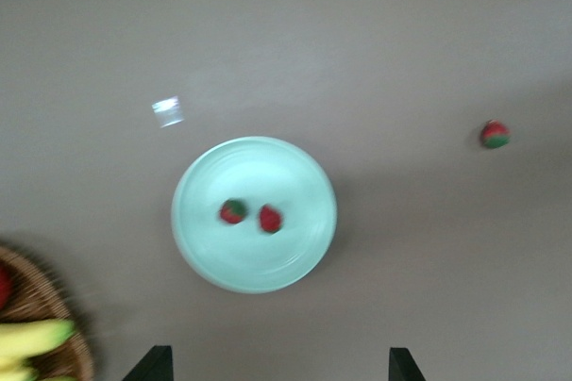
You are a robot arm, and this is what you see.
Prompt: how much do we shift the wrist sideways to center the fingers on the wicker basket @ column 42, row 284
a. 12.0 inches to the left
b. 12.0 inches to the right
Response: a. 12.0 inches to the left

Prompt: Up or down from the gripper's aim in the wrist cam: how far to the pale green plate @ column 292, row 174?
a. 3.5 inches up
b. 3.5 inches down
Response: a. 3.5 inches up

Prompt: Along the approach axis only, how far from the fingertips to the pale green plate @ column 292, row 174?
a. 24.2 inches
b. 6.1 inches
c. 48.0 inches
d. 12.2 inches
Response: d. 12.2 inches

Prompt: I need the approach-axis distance from the fingertips to the wicker basket @ column 42, row 284.
a. 10.6 inches
b. 5.9 inches
Response: a. 10.6 inches

